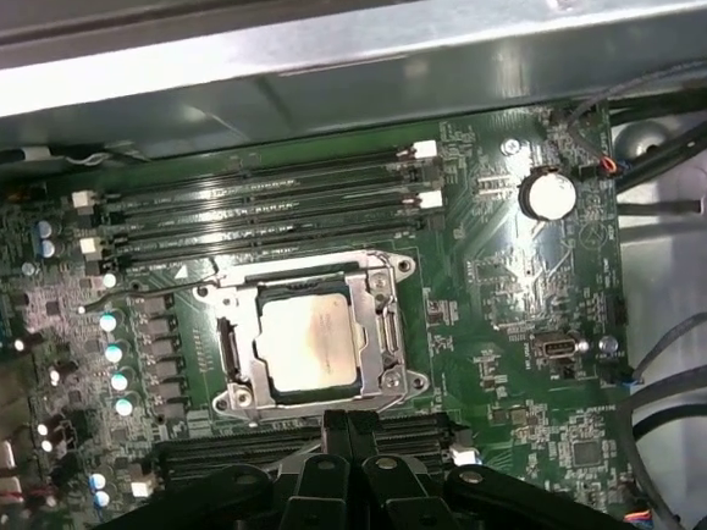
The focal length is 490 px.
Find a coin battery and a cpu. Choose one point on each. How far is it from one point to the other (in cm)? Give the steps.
Coin battery: at (548, 194), depth ≈ 21.0 cm
Cpu: at (309, 340), depth ≈ 22.0 cm
Difference in the image plane ≈ 12.3 cm
Depth difference = 22.0 - 21.0 = 1.0 cm
Total distance = √(difference in the image plane² + depth difference²) = √(12.3² + 1.0²) = 12.3 cm
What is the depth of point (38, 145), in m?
0.179
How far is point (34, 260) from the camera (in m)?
0.232
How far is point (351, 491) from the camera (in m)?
0.104
